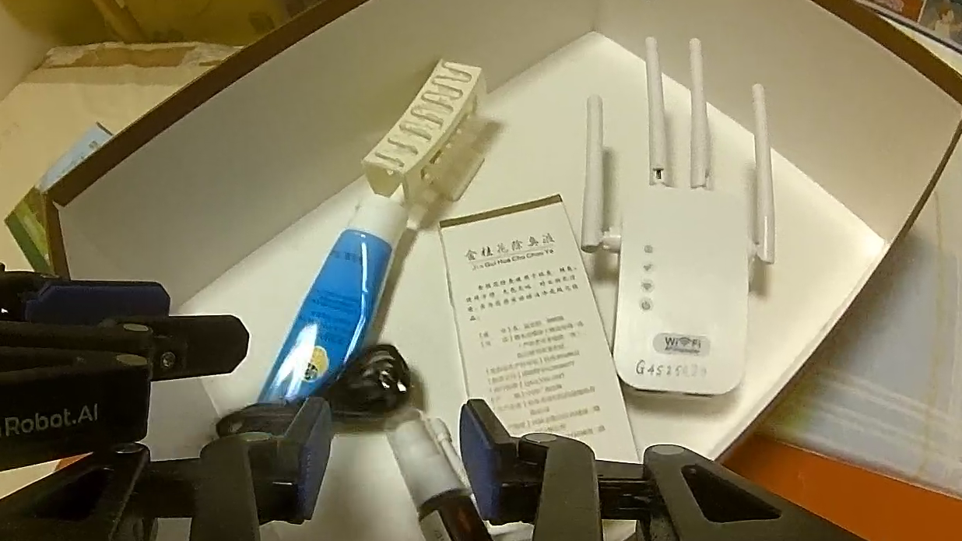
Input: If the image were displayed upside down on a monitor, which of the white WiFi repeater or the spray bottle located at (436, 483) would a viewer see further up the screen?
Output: The spray bottle.
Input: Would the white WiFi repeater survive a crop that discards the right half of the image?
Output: No.
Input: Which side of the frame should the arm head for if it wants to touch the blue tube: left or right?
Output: Left.
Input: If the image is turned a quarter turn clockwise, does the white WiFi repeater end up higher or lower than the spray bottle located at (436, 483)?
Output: Lower.
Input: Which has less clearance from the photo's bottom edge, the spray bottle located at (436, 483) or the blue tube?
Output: The spray bottle.
